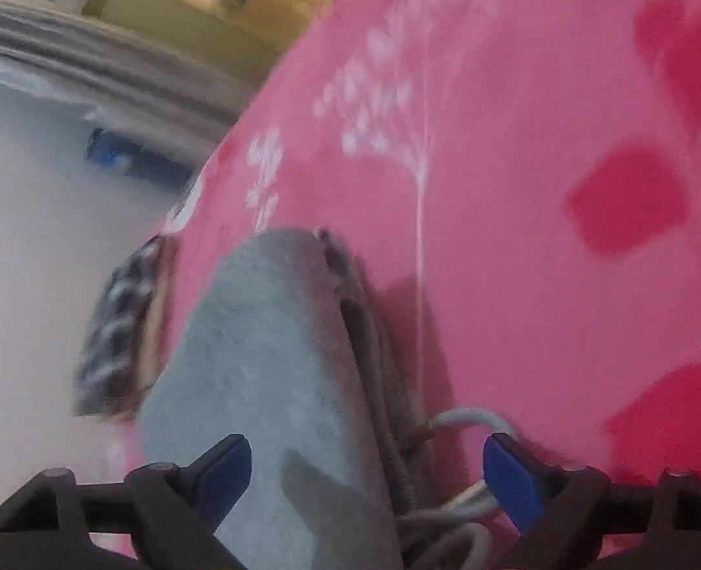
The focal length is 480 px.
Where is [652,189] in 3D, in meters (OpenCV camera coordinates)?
(0.097, -0.033, 0.132)

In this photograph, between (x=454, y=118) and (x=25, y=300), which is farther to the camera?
(x=25, y=300)

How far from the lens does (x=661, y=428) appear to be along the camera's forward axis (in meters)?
0.11

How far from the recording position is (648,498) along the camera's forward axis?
0.07m

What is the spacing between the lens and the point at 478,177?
0.657ft

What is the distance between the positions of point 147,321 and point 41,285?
3.452 feet

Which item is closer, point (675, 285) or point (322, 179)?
point (675, 285)

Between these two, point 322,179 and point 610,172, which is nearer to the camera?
point 610,172

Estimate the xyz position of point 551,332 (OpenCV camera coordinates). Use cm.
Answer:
(6.6, 1.5, 14.8)

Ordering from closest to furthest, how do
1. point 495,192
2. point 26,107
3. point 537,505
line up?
point 537,505 < point 495,192 < point 26,107

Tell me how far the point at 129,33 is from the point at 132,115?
1.008 feet

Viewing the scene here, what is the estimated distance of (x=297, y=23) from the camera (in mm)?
1835

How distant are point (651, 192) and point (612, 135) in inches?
1.21

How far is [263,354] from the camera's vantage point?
0.580ft

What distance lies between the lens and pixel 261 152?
1.519 feet

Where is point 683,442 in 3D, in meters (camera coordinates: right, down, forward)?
(0.087, 0.040, 0.100)

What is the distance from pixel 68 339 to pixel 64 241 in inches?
13.14

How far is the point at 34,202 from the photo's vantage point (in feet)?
4.53

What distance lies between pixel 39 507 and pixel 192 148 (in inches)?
61.95

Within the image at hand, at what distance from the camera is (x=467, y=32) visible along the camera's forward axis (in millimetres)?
242

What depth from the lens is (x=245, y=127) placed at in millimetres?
561

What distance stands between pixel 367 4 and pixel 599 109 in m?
0.29

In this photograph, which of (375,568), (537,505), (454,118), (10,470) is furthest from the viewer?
(10,470)
